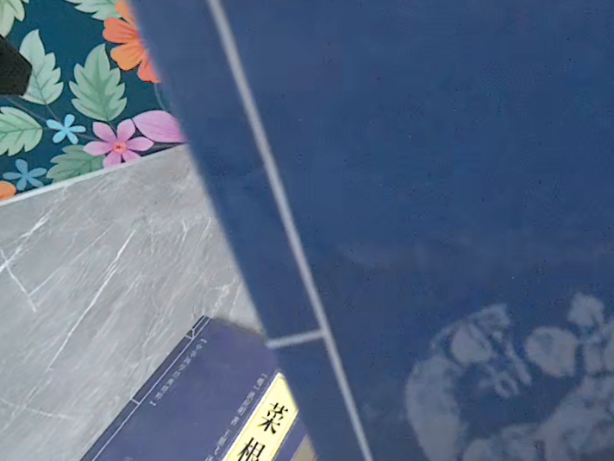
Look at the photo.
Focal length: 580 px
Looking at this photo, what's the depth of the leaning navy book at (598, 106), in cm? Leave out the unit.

6.6

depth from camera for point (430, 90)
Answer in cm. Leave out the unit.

6.8

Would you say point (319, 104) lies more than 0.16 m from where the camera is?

No.

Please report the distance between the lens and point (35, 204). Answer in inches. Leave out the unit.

23.8

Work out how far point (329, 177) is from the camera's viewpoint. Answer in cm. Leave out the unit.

7.6

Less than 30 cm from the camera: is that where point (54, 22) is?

No.

